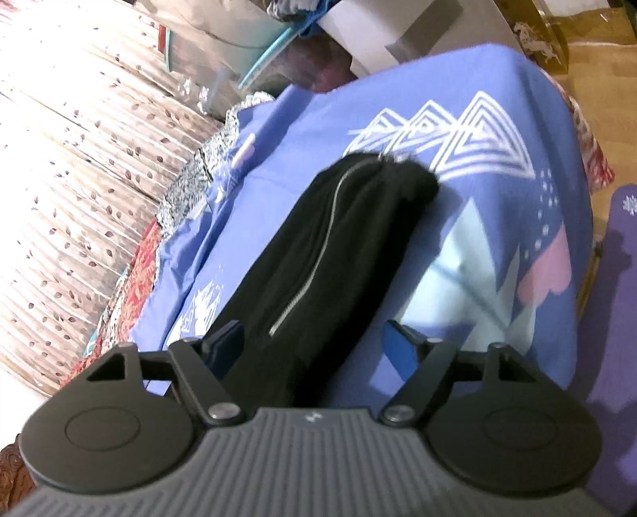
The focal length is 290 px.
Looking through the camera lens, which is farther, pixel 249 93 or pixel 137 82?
pixel 137 82

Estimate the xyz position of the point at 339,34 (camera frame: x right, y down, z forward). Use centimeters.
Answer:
(4.8, -38.7, 41.3)

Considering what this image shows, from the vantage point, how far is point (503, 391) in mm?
55

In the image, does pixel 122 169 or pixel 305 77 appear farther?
pixel 122 169

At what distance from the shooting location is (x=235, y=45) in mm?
572

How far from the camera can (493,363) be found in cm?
7.1

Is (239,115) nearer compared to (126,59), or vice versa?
(239,115)

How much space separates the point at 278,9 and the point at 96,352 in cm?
154.3

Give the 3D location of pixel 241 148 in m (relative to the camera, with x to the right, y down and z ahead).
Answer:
(-0.152, -0.232, 0.607)

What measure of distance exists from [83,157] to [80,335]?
97.4 centimetres

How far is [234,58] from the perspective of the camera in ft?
2.096

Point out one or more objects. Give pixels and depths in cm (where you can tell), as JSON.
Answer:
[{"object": "white box", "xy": [398, 35], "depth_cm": 35.6}, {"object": "red floral quilt", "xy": [135, 286], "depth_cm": 78.4}, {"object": "blue patterned bedsheet", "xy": [497, 259]}, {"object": "pleated leaf-print curtain", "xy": [80, 167], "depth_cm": 110.9}, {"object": "purple mat", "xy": [621, 298]}]

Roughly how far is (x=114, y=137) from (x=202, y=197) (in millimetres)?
942

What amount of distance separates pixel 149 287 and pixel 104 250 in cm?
83.7

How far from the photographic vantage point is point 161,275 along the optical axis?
0.676 metres

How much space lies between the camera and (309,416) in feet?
0.182

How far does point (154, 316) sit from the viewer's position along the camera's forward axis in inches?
25.78

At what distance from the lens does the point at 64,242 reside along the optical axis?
1144mm
